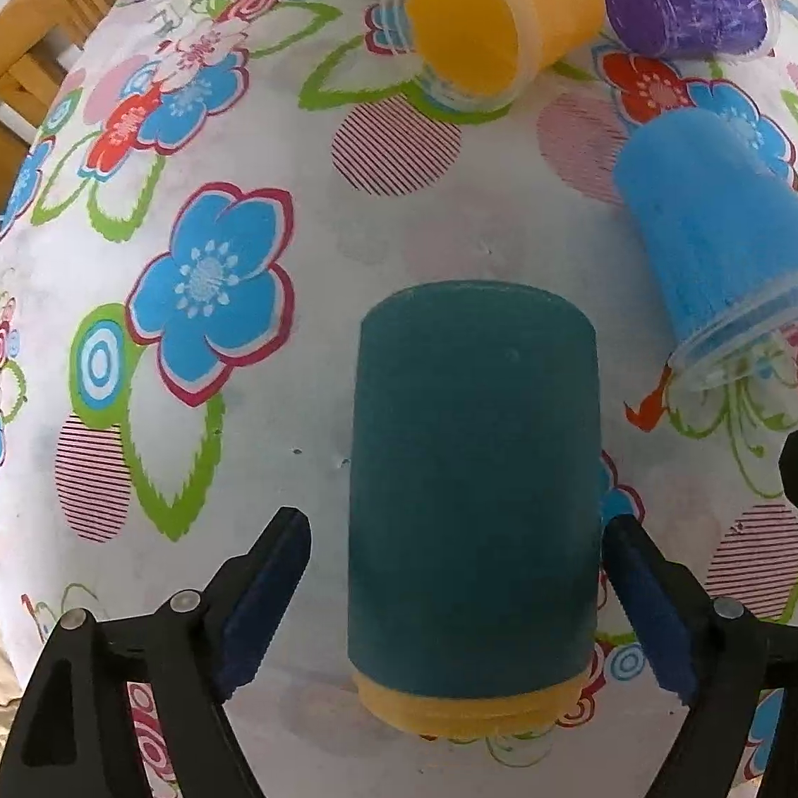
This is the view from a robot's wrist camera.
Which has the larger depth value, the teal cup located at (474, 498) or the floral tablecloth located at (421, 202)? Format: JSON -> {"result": "floral tablecloth"}
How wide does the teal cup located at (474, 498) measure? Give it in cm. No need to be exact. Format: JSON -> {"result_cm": 6}
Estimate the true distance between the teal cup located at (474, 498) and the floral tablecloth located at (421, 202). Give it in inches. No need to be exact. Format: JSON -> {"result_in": 5}
